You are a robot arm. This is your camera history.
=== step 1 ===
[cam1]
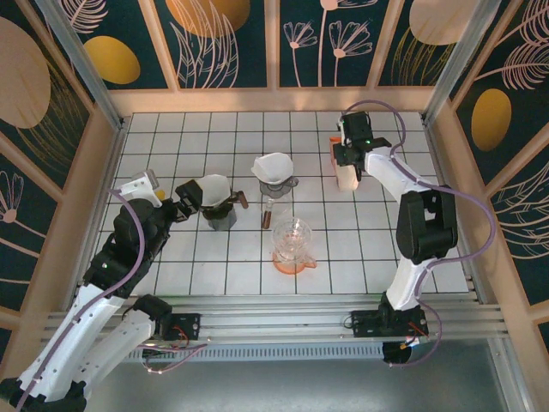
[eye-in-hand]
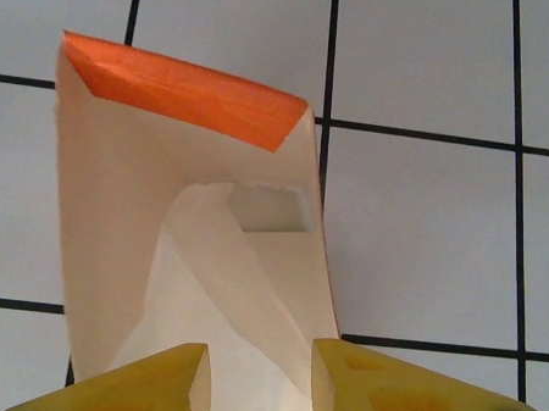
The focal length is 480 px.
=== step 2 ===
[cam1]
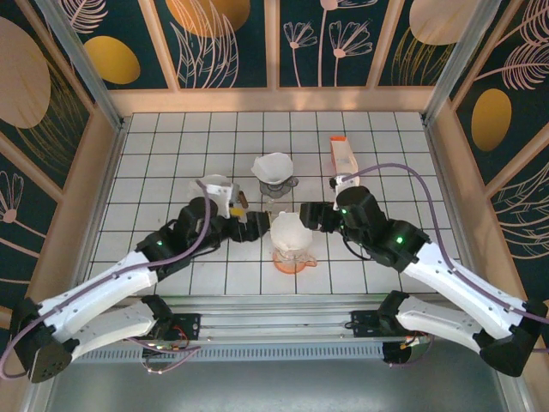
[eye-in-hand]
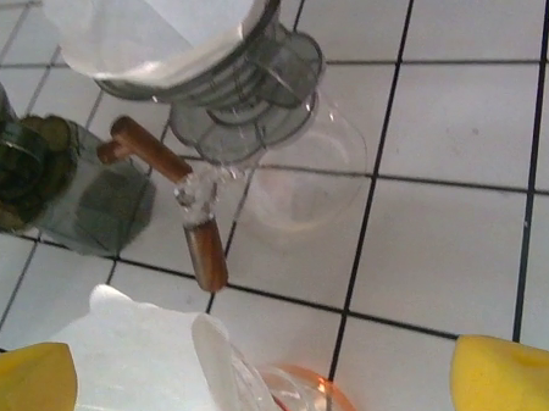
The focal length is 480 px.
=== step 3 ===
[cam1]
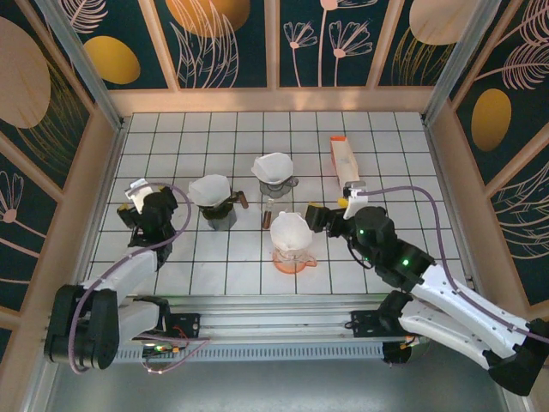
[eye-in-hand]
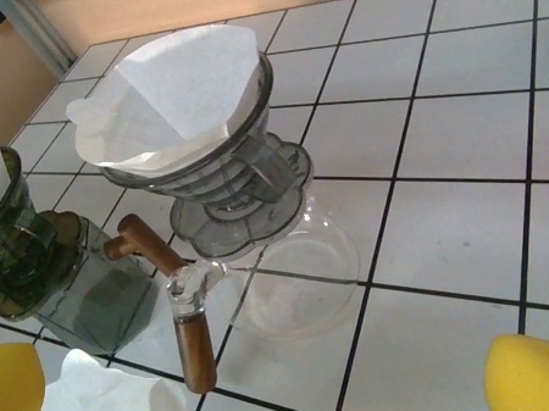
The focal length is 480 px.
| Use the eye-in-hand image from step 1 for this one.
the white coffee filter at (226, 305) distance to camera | 21.1 cm. |
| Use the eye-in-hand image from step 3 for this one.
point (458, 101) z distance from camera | 43.8 cm. |
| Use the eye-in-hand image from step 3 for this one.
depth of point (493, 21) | 48.6 cm. |
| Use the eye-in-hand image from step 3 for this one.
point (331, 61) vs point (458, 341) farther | Point (331, 61). |
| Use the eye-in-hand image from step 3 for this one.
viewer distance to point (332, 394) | 32.1 cm. |
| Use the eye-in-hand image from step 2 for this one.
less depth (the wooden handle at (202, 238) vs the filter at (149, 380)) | The filter. |
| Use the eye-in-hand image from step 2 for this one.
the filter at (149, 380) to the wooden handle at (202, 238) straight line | 11.0 cm. |
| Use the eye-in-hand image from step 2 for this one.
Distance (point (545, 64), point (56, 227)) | 36.5 cm. |
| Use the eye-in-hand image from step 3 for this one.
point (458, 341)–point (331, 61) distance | 34.5 cm. |
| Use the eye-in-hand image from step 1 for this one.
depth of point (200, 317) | 21.1 cm. |
